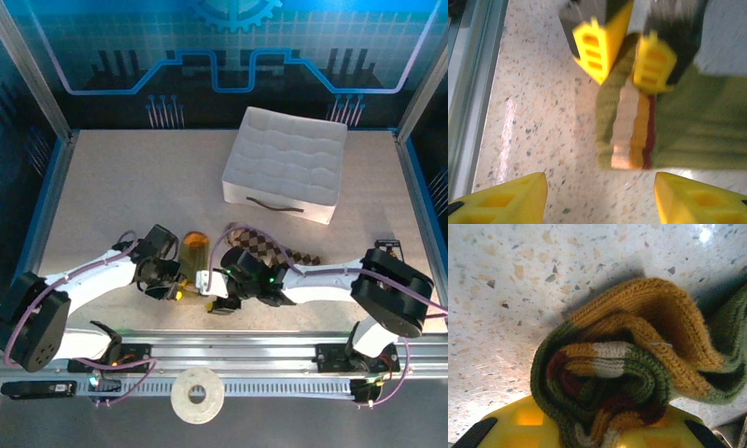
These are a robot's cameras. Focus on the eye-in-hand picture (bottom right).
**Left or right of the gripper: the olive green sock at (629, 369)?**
Easy: right.

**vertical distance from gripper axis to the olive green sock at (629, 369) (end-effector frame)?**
Roughly 34 mm up.

